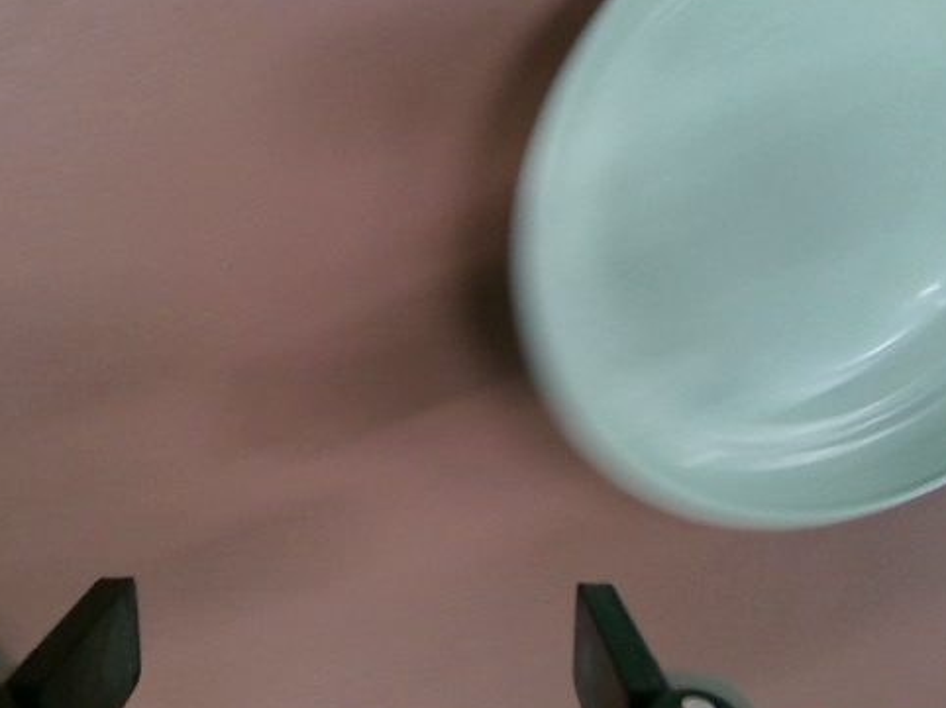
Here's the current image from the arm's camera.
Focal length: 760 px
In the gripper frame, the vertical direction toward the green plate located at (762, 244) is up.
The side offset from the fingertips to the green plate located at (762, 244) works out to 118 millimetres to the right.
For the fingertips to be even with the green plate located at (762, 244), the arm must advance 75 millimetres.
